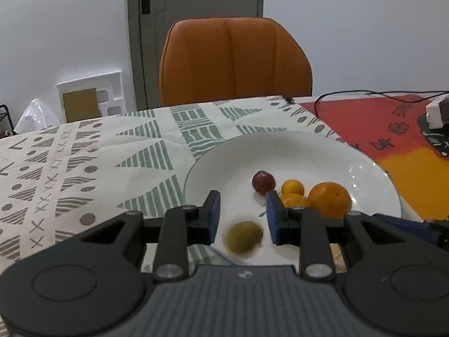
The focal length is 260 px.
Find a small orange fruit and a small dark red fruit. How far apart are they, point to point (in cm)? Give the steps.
Small orange fruit: pixel (291, 186), depth ≈ 24.5 cm
Small dark red fruit: pixel (263, 181), depth ≈ 25.4 cm
Difference in the image plane ≈ 2.8 cm
Depth difference = 25.4 - 24.5 = 0.9 cm
Distance = √(difference in the image plane² + depth difference²) = √(2.8² + 0.9²) = 2.9 cm
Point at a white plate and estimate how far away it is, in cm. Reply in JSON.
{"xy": [308, 158], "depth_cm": 29.7}
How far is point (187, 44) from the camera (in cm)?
64.5
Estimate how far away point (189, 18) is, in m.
1.452
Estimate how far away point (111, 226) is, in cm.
8.1
